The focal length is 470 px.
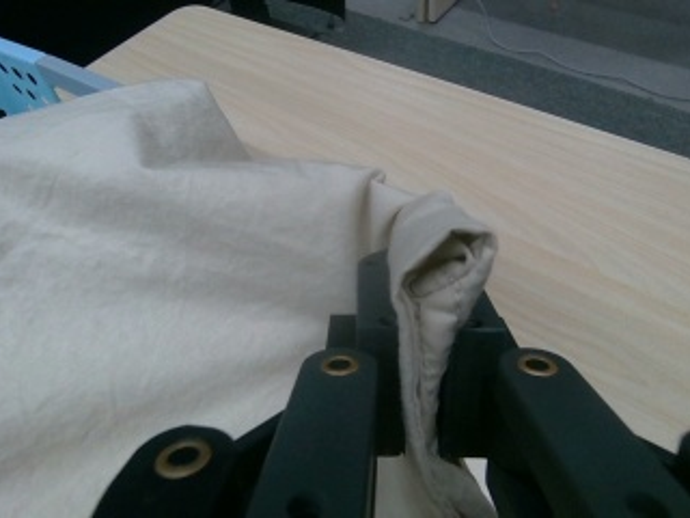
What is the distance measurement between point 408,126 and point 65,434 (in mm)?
286

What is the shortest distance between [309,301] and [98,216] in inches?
3.01

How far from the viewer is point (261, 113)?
374 mm

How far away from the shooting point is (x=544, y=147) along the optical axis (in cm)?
32.3

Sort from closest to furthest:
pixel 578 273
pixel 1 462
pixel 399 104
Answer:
1. pixel 1 462
2. pixel 578 273
3. pixel 399 104

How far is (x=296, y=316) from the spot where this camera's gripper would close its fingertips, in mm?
71

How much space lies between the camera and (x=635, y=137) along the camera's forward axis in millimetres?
1246

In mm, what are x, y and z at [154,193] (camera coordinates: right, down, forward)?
(-65, -22, 162)

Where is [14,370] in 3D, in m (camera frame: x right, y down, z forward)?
(-0.100, 0.033, 0.145)

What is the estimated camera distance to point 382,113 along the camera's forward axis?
360mm

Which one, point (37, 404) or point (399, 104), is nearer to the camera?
point (37, 404)

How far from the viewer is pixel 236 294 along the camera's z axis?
16.9cm

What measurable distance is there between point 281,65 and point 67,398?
337 millimetres

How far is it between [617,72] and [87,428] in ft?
5.523

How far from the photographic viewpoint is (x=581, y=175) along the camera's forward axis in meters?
0.305

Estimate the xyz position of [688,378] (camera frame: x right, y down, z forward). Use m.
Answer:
(0.171, 0.059, 0.223)

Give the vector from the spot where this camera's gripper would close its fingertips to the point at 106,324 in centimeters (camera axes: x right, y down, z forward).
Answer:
(-9.4, 1.5, 4.8)

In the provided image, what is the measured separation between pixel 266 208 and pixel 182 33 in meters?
0.374

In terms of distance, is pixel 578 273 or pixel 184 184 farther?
pixel 578 273

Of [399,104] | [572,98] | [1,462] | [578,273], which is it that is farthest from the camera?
[572,98]

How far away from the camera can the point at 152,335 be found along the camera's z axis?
0.164 meters

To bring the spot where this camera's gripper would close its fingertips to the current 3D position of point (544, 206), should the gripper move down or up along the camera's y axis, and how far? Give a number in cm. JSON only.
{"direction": "up", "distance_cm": 4.0}

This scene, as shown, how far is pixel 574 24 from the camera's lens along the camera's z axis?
1565 mm

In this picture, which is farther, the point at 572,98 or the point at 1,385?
the point at 572,98

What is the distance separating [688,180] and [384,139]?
0.671ft

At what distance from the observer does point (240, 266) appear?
16.7 centimetres

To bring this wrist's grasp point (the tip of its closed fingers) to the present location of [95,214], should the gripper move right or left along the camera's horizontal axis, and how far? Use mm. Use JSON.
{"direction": "left", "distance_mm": 97}
